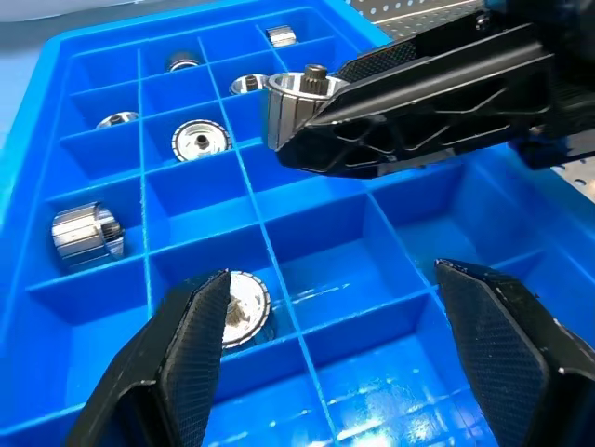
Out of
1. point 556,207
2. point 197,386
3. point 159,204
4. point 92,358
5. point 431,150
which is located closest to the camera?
point 197,386

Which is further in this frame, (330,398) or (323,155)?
(330,398)

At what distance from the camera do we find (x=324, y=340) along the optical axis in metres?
0.14

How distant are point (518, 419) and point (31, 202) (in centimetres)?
20.9

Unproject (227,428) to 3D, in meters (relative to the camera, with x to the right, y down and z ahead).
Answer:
(-0.029, 0.083, 0.150)

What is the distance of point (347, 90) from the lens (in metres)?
0.11

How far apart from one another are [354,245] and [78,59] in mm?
259

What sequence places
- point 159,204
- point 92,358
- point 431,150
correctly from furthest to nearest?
point 159,204 > point 92,358 > point 431,150

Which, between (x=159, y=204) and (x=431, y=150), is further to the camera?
(x=159, y=204)

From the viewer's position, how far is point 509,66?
92 millimetres

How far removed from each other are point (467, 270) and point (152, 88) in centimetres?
25.0

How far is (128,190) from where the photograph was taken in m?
0.20

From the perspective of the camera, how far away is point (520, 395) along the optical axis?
67 mm

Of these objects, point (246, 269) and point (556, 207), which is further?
point (246, 269)

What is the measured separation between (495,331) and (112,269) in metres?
0.15

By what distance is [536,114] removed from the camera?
9.9 cm

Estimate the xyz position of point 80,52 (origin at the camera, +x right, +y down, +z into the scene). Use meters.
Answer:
(-0.171, -0.136, 0.285)

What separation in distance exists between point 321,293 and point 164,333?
0.392 ft

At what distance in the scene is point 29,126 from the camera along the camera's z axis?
0.20m

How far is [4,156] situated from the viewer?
18.5 cm

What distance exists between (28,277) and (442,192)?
7.83 inches

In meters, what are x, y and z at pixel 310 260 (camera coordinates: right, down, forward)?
(0.006, 0.019, 0.196)

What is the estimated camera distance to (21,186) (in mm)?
173
